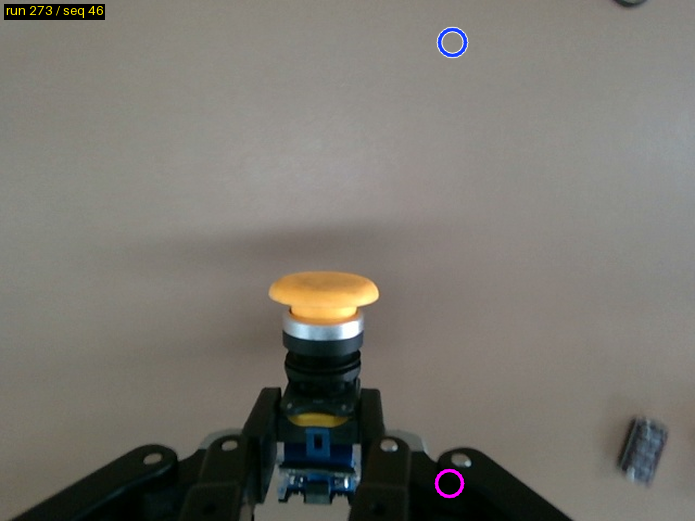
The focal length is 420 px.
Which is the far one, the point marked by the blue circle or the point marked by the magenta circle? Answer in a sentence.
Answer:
Given the point marked by the blue circle and the point marked by the magenta circle, the farther one from the lens is the point marked by the blue circle.
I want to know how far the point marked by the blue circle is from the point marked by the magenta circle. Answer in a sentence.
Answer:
The direct distance between the point marked by the blue circle and the point marked by the magenta circle works out to 0.380 m.
